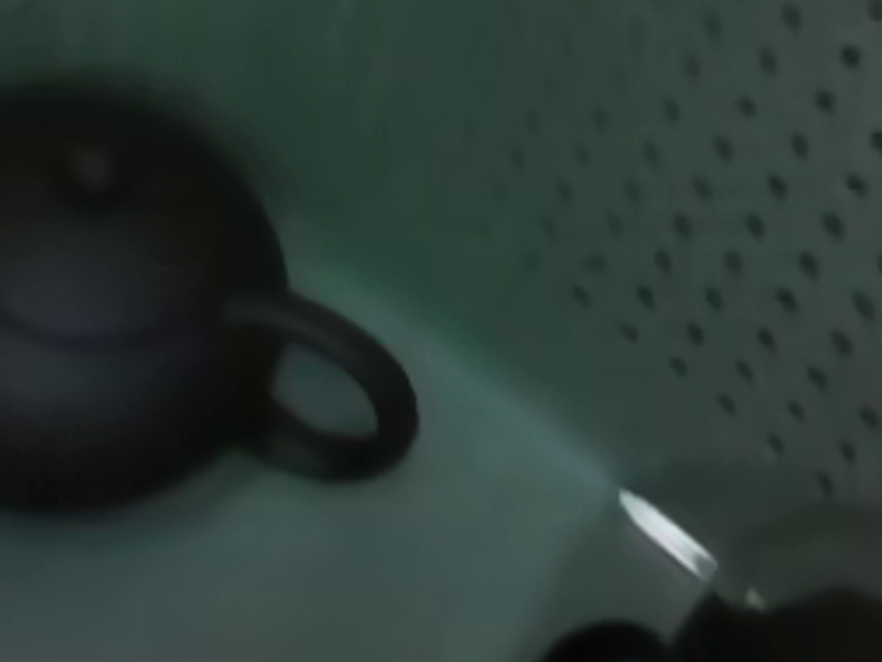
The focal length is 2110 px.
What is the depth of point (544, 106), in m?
0.353
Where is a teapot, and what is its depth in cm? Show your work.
Location: (61, 309)
Edge pixels: (108, 93), (123, 502)
Size in pixels = sqrt((123 - 108)^2 + (502 - 93)^2) = 409 px
Physical size ≈ 6.9 cm
Depth = focal length * physical size / size in pixels = 2110 * 6.9 / 409 = 35.6 cm
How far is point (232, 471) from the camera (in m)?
0.375
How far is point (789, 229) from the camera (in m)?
0.330
